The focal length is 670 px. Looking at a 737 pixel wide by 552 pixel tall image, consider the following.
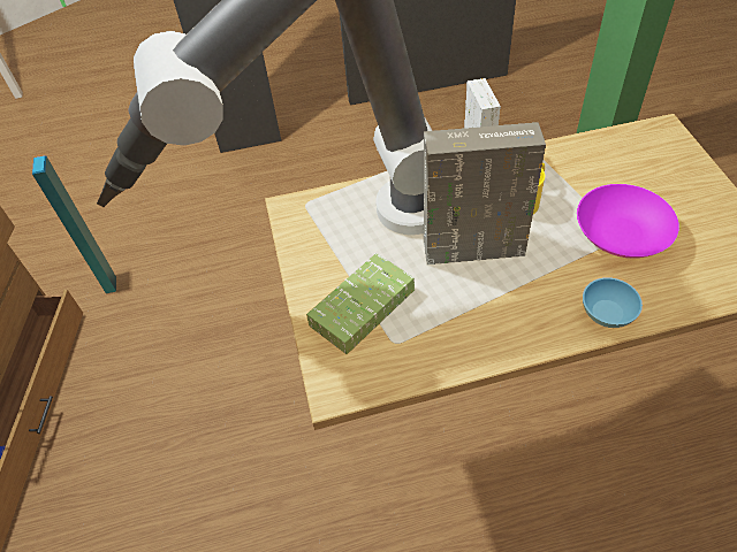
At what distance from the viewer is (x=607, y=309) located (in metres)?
1.189

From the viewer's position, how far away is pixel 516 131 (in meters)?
1.086

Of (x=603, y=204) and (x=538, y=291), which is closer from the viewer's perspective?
(x=538, y=291)

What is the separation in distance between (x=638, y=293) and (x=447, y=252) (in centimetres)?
35.0

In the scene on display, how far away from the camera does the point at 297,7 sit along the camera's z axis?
3.011 feet

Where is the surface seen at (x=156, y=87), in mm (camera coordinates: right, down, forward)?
(-277, -246, 891)

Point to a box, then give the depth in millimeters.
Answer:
[480, 191], 1137 millimeters

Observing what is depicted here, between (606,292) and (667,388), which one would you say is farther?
(667,388)

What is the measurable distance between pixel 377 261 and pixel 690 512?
129.3 cm

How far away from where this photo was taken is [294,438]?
208.7cm

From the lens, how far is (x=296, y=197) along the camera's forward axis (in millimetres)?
1422

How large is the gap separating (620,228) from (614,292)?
0.568 feet

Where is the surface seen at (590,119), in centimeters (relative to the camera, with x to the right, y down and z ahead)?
(87.5, -62.1, 260.7)

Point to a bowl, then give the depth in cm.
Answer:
[627,221], 131.6 cm

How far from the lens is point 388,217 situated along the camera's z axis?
52.00 inches

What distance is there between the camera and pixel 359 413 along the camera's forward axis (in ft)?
3.643

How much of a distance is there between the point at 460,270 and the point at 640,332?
0.343m

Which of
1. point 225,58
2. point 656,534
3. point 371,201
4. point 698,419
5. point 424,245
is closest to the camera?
point 225,58

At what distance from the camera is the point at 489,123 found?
1.309 m
